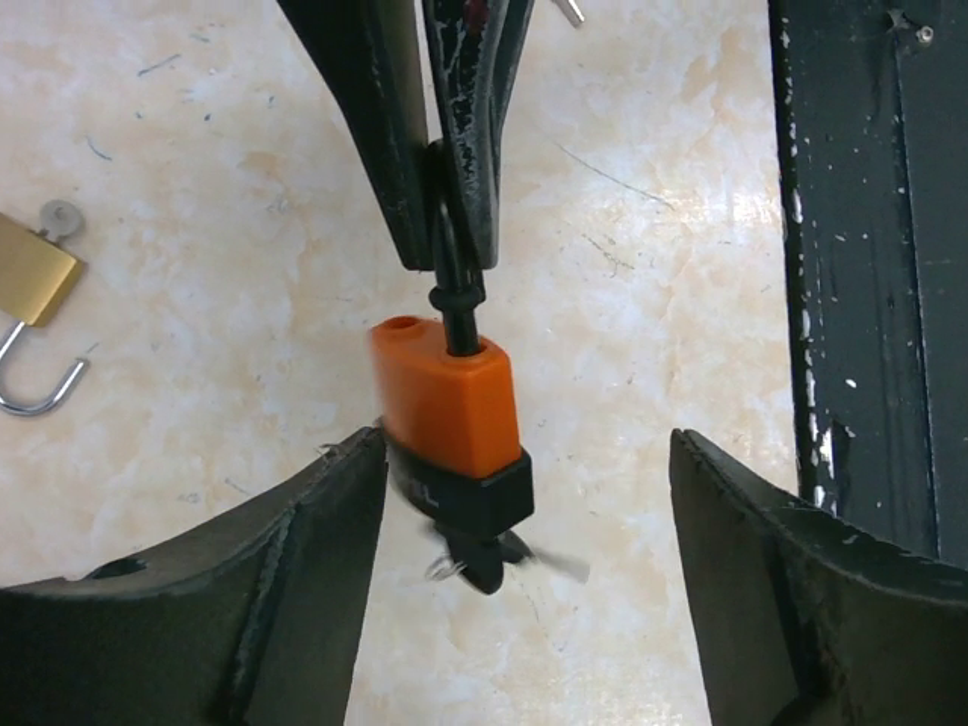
Looking at the image, how far left or right of the fingertips is the small brass padlock at (15, 271) (m)? Positive means right. -> -0.250
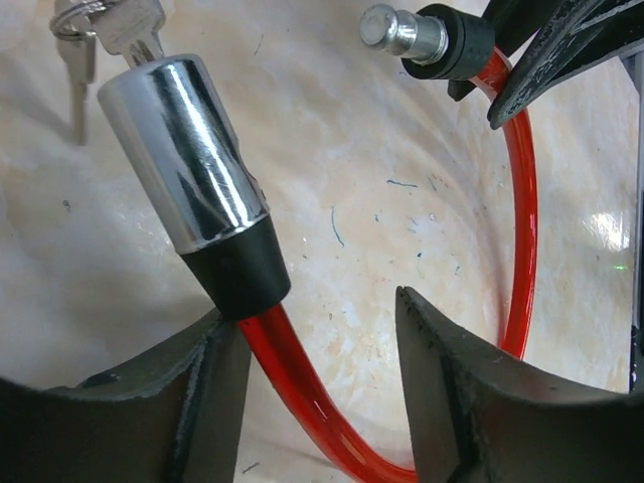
Looking at the image, how far left or right of the fingertips is the key at (127, 25) (m)? Count right as positive. -> -0.040
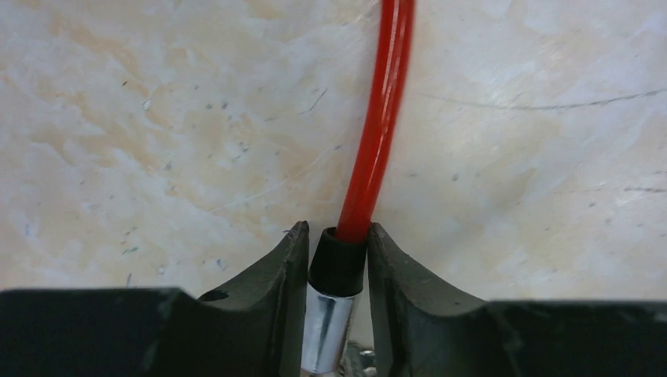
Looking at the image, how far left or right of the fingertips is the chrome cylinder (m)? Use signs: + is right. -> -0.005
